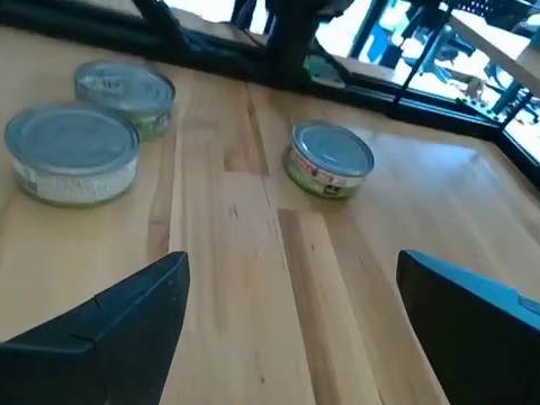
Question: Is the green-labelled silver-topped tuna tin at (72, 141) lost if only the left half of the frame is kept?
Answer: no

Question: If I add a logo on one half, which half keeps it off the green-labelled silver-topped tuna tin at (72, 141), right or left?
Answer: right

